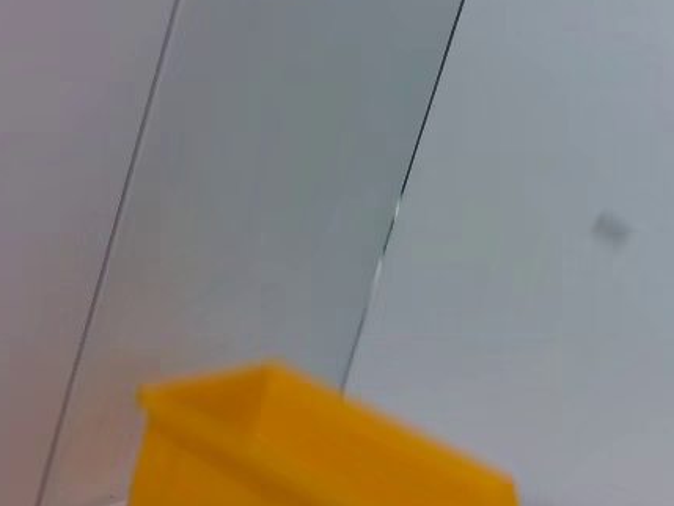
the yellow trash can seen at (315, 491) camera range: 19.2 in.
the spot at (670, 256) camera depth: 32.3 in.
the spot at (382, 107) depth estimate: 31.8 in.
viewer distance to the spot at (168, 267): 24.6 in.
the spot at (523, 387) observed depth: 34.6 in.
